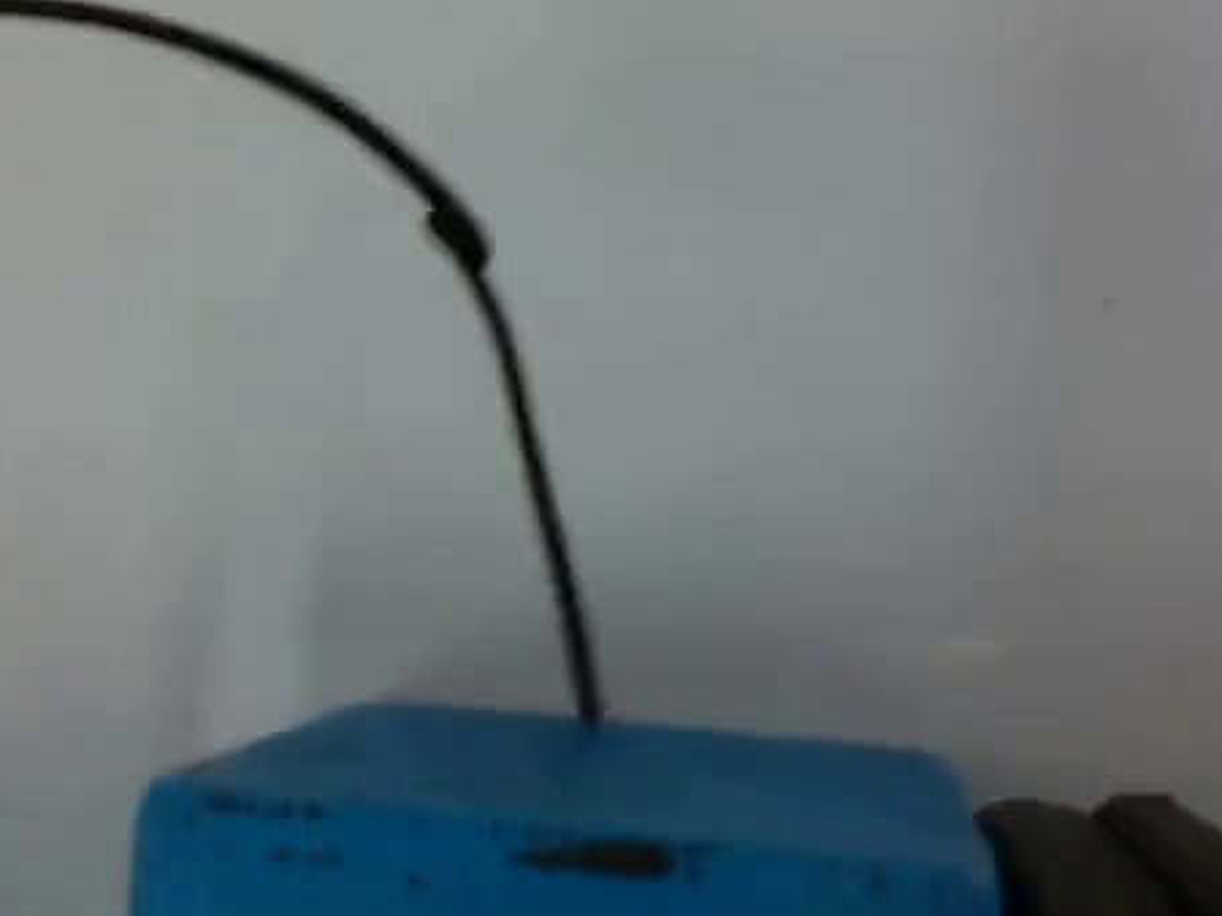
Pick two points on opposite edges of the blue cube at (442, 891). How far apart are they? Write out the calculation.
Physical span ≈ 5.6 cm
Edges: (131, 891), (998, 891)
Span in pixels = 998 - 131 = 867 px
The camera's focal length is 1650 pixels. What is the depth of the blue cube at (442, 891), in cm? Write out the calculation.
Depth = focal length × physical span / span in pixels = 1650 × 5.6 / 867 = 10.7 cm
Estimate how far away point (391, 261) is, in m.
0.165
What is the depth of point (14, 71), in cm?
17.8
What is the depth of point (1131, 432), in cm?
14.8
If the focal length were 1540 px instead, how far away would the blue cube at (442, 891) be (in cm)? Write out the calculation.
Depth = focal length × physical span / span in pixels = 1540 × 5.6 / 867 = 9.9 cm
